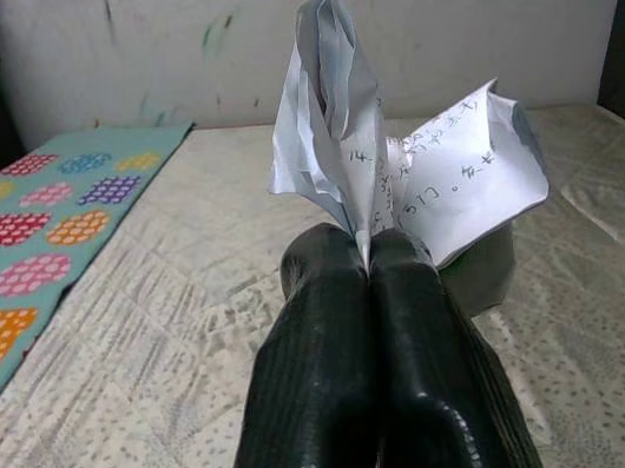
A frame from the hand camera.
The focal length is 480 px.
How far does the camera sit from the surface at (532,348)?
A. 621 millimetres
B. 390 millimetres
A. 621 millimetres
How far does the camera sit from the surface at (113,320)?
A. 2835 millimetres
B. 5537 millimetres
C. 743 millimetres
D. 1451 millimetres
C. 743 millimetres
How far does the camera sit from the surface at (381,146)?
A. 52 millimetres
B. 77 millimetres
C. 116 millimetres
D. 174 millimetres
C. 116 millimetres
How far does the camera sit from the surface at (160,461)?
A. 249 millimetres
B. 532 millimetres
B. 532 millimetres
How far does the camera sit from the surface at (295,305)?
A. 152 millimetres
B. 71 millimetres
B. 71 millimetres
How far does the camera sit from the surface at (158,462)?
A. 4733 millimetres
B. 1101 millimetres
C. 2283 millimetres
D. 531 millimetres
D. 531 millimetres
